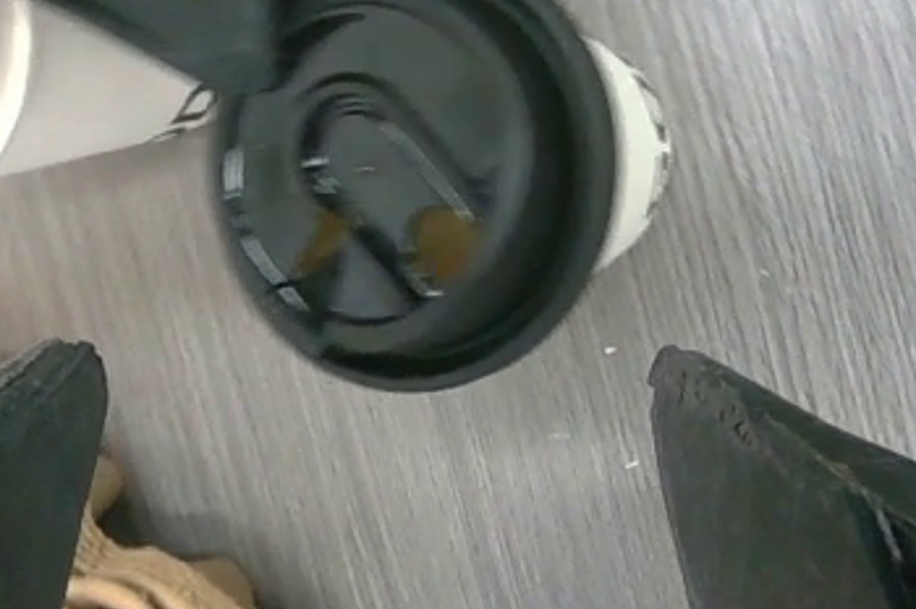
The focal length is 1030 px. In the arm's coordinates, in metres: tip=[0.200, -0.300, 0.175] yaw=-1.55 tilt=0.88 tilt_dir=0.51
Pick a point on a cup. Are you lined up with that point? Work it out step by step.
Cup: at (451, 158)
Going straight down, the gripper lands at: (500, 312)
Error right in the image ~ -0.008 m
Error up in the image ~ 0.028 m
Image right, in the arm's axes = (cos(yaw), sin(yaw)) = (cos(-1.55), sin(-1.55)) = (0.021, -1.000)
Image up, in the arm's axes = (-sin(yaw), cos(yaw)) = (1.000, 0.021)
Move = error right * image right + error up * image up = -0.008 * (0.021, -1.000) + 0.028 * (1.000, 0.021) = (0.028, 0.009) m
Target = tip + move = (0.200, -0.300) + (0.028, 0.009) = (0.228, -0.291) m
Distance to move = sqrt(0.028**2 + 0.009**2) = 0.029 m
Lined up (within 0.02 m)? 0.029 >= 0.02, so no
